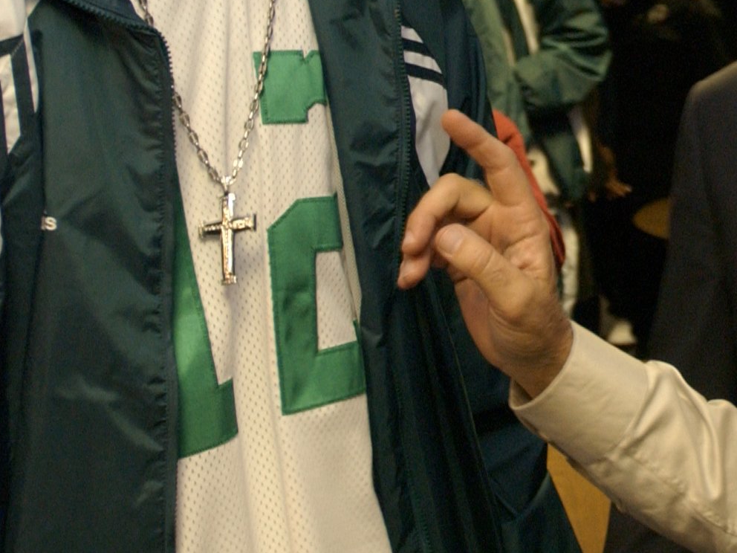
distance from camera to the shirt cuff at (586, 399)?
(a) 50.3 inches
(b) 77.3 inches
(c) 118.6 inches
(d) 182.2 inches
(a) 50.3 inches

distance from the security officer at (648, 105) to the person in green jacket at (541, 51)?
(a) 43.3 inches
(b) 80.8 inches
(a) 43.3 inches

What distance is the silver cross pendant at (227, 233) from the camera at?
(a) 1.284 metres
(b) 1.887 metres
(a) 1.284 metres

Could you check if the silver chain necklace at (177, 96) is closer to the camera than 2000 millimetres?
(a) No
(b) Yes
(b) Yes

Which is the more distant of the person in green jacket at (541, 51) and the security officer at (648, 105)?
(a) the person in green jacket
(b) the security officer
(b) the security officer

